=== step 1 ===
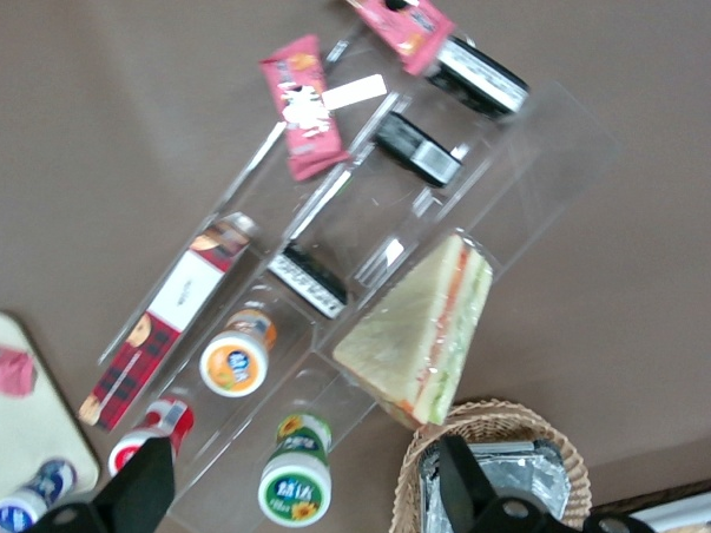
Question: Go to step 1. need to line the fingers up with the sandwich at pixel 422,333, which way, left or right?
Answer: right

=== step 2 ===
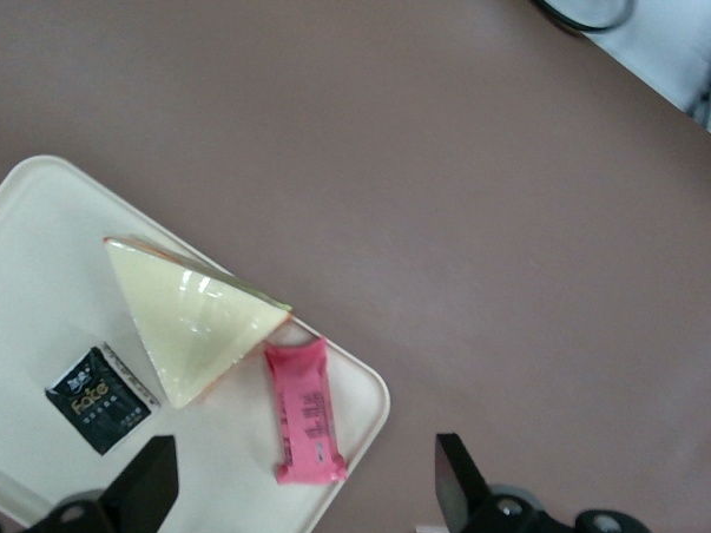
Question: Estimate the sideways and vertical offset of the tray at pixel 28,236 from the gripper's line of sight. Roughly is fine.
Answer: 0.26 m left, 0.06 m up

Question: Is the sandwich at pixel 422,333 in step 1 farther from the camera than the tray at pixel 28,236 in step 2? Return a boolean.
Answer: false

